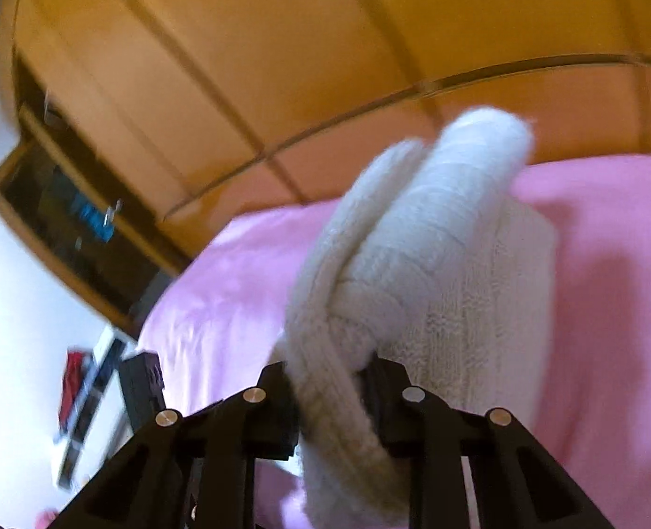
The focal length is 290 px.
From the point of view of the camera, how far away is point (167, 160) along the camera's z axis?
0.744 meters

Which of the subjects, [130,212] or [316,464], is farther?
[130,212]

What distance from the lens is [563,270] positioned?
247 millimetres

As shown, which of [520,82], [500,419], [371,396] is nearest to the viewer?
[500,419]

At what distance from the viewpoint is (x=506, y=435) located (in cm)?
5.5

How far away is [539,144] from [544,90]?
0.100 meters

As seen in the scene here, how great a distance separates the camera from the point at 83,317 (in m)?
1.567

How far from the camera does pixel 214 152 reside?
25.82 inches

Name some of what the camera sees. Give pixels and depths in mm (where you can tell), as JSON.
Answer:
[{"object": "white garment", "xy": [424, 255], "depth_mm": 117}, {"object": "blanket", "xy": [612, 284]}]

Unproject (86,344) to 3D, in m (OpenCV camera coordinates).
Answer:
(-1.785, 0.583, 1.554)

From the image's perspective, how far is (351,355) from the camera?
98 mm

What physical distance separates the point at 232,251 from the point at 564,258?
715mm

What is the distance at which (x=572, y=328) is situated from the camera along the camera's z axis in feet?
0.682

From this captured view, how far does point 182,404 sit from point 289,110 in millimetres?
584

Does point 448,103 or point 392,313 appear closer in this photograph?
point 392,313

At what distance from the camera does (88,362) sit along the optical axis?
1.518 meters

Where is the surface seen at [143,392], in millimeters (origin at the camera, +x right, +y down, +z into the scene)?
(-160, 111, 199)

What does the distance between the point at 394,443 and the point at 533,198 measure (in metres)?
0.410
